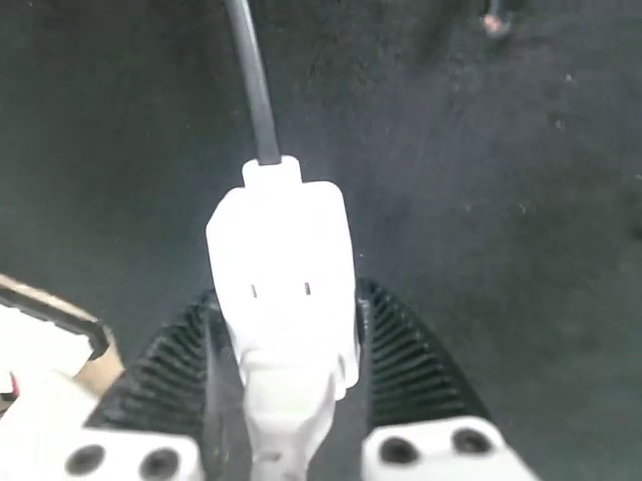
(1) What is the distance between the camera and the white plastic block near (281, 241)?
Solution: 4.1 inches.
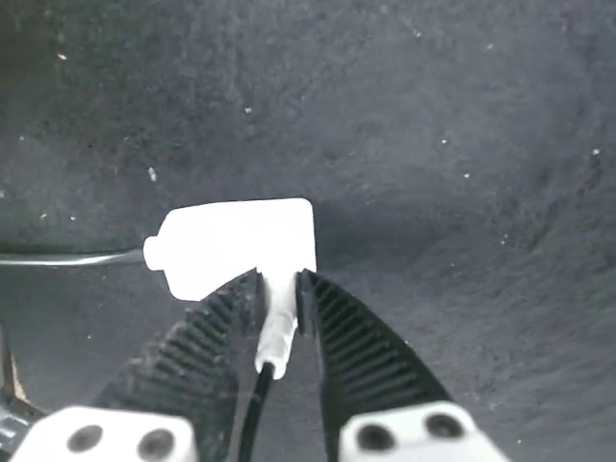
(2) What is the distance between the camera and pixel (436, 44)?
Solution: 4.5 inches.
